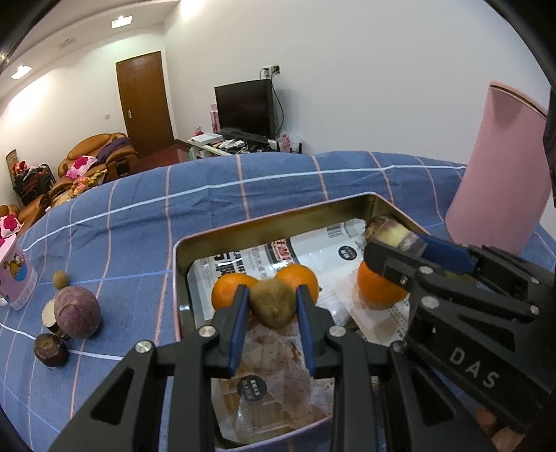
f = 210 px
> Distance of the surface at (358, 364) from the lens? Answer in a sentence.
Seen from the camera, the surface at (358, 364) lies at a depth of 2.3 in.
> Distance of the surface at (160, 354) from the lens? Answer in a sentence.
Seen from the camera, the surface at (160, 354) lies at a depth of 2.6 in.
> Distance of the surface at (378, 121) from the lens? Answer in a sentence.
Seen from the camera, the surface at (378, 121) lies at a depth of 34.0 in.
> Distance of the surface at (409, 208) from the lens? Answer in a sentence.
Seen from the camera, the surface at (409, 208) lies at a depth of 9.3 in.
